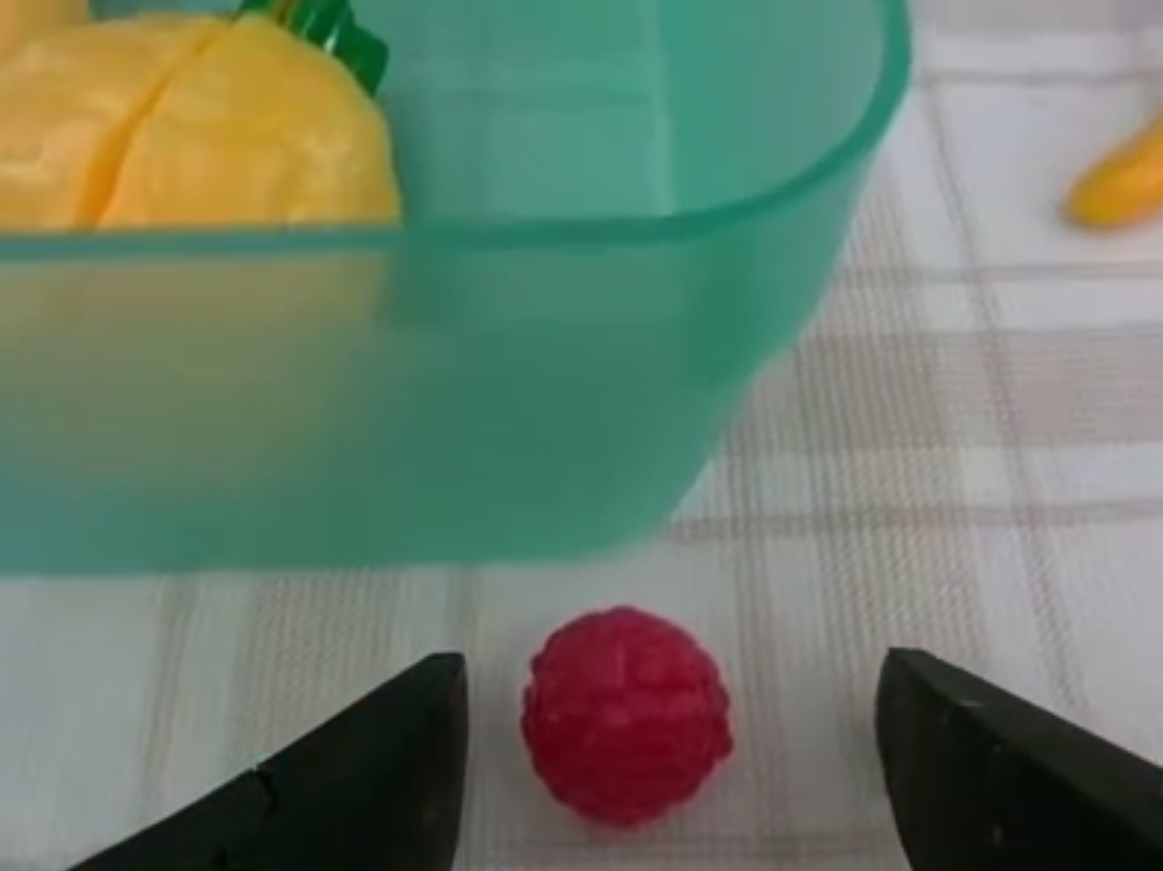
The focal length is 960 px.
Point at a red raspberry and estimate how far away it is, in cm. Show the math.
Pixel: (625, 716)
Endpoints: (564, 624), (683, 802)
Apparent size = √((683 − 564)² + (802 − 624)²) = 214 px
Physical size ≈ 2.3 cm
Distance = focal length × physical size ÷ apparent size = 960 × 2.3 ÷ 214 = 10.3 cm
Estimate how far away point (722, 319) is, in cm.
7.3
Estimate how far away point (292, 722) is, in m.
0.11
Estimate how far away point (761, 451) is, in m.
0.13
